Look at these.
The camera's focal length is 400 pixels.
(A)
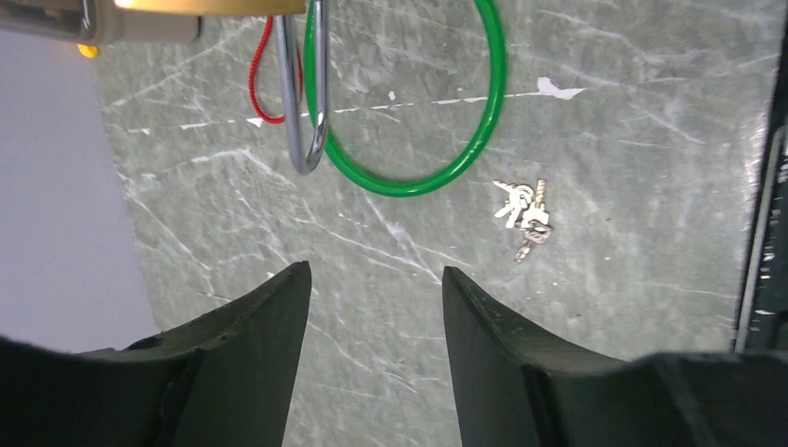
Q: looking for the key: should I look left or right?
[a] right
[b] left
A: a
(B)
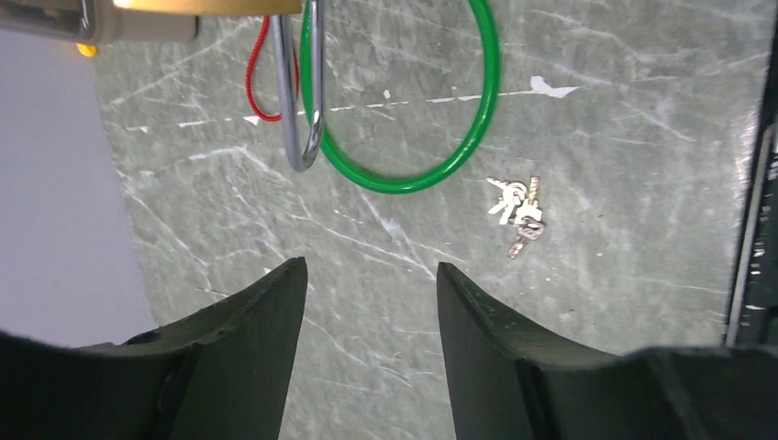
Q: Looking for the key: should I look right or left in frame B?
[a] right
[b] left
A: a
